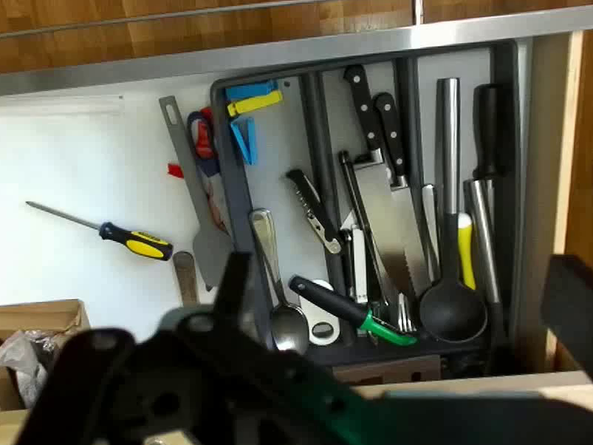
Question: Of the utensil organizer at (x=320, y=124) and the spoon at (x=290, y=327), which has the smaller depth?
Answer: utensil organizer

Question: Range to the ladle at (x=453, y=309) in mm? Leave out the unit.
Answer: 701

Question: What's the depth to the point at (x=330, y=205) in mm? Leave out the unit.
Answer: 672

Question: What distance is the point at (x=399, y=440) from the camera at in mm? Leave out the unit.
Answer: 75

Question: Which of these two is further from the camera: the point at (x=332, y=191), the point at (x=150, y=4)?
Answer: point at (x=150, y=4)

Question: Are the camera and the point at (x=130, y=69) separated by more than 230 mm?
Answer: yes

